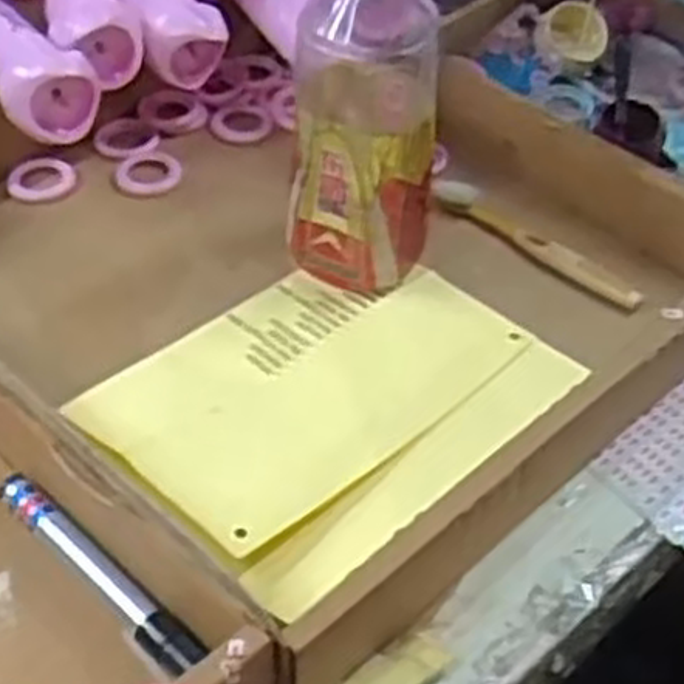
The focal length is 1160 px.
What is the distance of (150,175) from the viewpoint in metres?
0.680

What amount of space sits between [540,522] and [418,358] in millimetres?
111

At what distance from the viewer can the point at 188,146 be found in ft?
2.299

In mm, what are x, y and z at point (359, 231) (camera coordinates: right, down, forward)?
(9, -55, 582)

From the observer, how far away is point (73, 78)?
59.6 cm

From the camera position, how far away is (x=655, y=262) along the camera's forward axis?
0.628 m

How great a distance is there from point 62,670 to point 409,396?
206mm

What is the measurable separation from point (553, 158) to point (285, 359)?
0.704ft

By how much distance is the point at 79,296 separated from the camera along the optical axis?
60.5 cm

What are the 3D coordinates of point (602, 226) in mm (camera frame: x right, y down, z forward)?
(148, -65, 658)

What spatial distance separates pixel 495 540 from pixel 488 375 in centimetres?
10.1

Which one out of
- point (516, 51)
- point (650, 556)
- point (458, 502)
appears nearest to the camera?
point (458, 502)

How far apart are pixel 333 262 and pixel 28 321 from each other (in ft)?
0.514

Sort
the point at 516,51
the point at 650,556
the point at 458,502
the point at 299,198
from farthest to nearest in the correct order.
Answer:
the point at 516,51
the point at 299,198
the point at 650,556
the point at 458,502

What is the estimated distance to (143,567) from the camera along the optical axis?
475 mm

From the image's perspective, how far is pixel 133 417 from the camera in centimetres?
52.6

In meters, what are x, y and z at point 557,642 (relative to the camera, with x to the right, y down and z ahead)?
(0.091, 0.127, 0.481)

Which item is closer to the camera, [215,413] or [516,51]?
[215,413]

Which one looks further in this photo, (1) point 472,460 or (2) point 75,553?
(1) point 472,460

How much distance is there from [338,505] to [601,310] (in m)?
0.193

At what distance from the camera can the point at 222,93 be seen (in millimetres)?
736

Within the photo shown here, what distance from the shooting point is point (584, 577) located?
0.505 m

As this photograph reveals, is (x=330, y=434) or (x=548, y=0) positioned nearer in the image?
(x=330, y=434)
